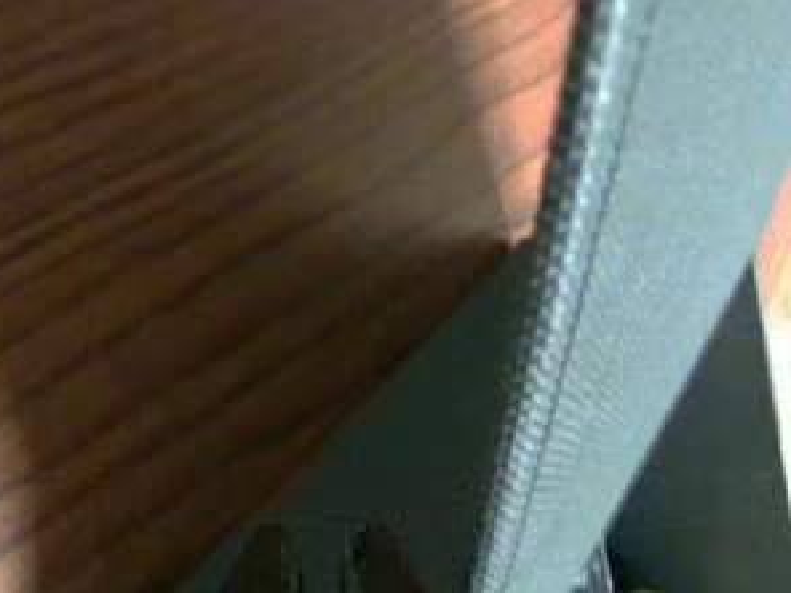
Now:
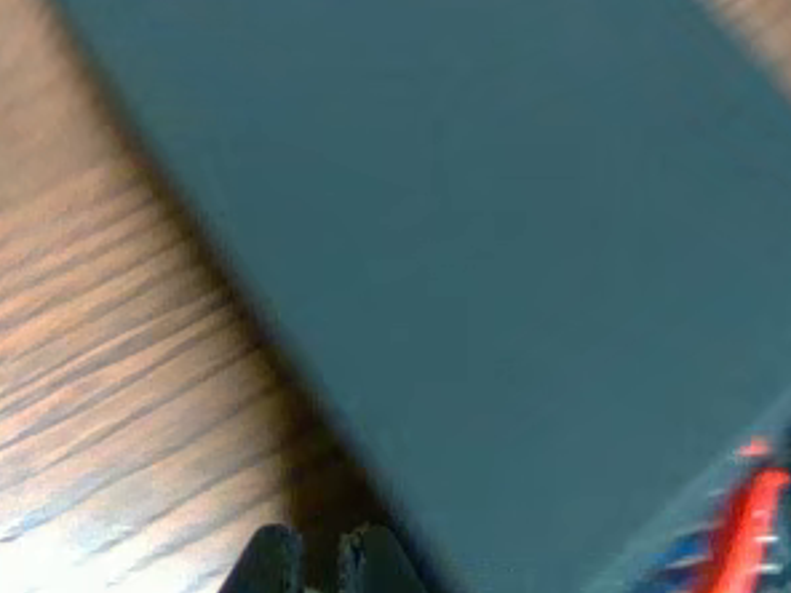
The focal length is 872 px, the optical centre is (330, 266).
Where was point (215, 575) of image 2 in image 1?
out of view
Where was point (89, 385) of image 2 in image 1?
out of view
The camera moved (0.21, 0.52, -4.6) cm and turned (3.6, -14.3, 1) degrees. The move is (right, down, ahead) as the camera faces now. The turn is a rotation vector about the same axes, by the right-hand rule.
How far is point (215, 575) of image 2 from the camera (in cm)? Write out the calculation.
Match in image 1: out of view, so can't triangulate
Estimated depth ≈ 21.4 cm
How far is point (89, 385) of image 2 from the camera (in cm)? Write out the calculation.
Match in image 1: out of view, so can't triangulate
Estimated depth ≈ 20.1 cm
